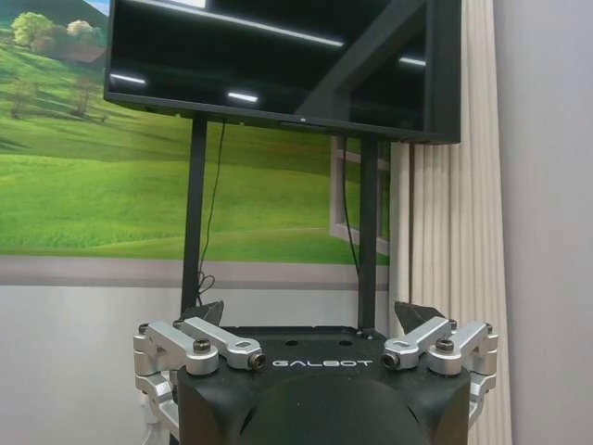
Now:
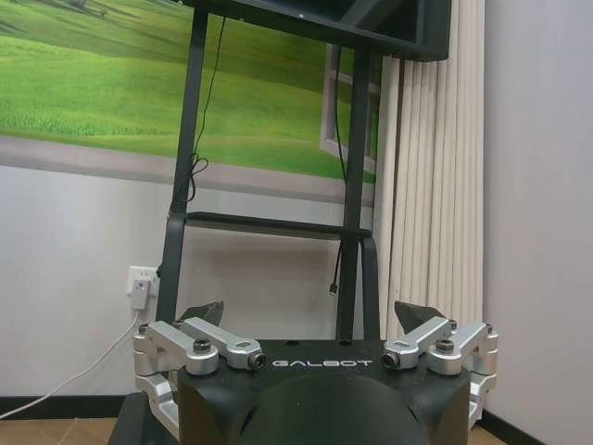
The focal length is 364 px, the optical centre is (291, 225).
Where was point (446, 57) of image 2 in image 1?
[458, 141]
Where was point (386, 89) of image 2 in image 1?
[397, 174]
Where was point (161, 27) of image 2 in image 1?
[162, 125]
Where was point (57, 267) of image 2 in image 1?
[70, 383]
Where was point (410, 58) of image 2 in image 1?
[419, 143]
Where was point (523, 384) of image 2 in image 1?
out of view
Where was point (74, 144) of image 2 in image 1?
[80, 255]
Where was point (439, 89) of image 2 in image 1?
[452, 168]
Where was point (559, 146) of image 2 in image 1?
[586, 238]
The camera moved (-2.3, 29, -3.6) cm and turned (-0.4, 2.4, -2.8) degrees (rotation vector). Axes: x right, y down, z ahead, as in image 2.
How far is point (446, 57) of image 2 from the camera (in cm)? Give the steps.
Same point in image 1: (458, 141)
Lens distortion: small
Corrected for the turn = (458, 141) rotated by (0.4, -2.4, 2.8) degrees = (444, 148)
Disparity in y = 148 - 57 = 91 px
Pixels from centre = 148 - 225 = -77 px
Depth = (focal length · move down - pixels from centre · move ahead) / disparity = (364 · 29 - (-77) · (-3.6)) / 91 = (10556 - 277.2) / 91 = 10278.8 / 91 = 113.0 cm
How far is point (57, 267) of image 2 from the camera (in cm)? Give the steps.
Same point in image 1: (70, 383)
Lens distortion: small
Corrected for the turn = (70, 383) rotated by (0.4, -2.4, 2.8) degrees = (42, 373)
Disparity in y = 373 - 267 = 106 px
Pixels from centre = 373 - 225 = 148 px
Depth = (focal length · move down - pixels from centre · move ahead) / disparity = (364 · 29 - 148 · (-3.6)) / 106 = (10556 - (-532.8)) / 106 = 11088.8 / 106 = 104.6 cm
